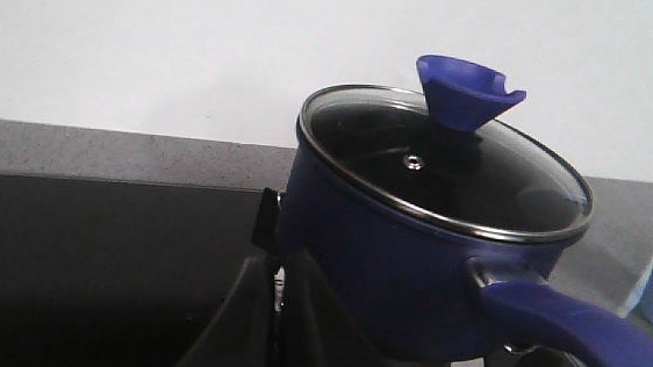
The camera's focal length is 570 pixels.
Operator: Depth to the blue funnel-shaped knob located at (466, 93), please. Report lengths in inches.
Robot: 11.3 inches.
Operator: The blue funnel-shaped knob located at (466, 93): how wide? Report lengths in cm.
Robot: 4.5 centimeters.
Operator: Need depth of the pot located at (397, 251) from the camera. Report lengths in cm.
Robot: 27.3 centimeters.
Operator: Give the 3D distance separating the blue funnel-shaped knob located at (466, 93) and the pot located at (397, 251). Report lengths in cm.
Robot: 8.6 centimeters.
